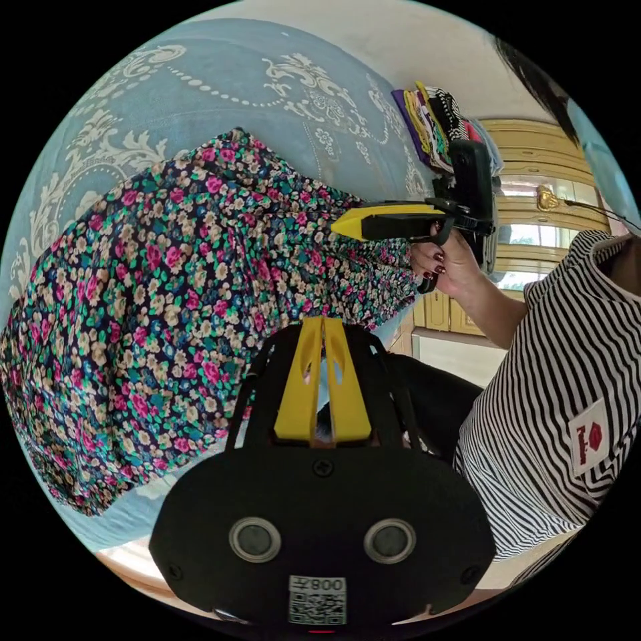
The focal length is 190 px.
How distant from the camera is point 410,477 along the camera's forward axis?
0.042 m

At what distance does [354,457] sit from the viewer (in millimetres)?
49

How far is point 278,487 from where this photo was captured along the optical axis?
0.135 feet

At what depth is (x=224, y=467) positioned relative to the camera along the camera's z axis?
0.144 ft

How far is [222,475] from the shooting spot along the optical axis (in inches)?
1.66

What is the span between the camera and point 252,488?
0.040 metres

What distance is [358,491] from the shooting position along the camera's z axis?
0.040 m

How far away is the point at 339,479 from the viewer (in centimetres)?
4.4

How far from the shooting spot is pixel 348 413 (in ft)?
0.225

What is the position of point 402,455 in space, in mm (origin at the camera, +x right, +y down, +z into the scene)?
(26, 41, 48)
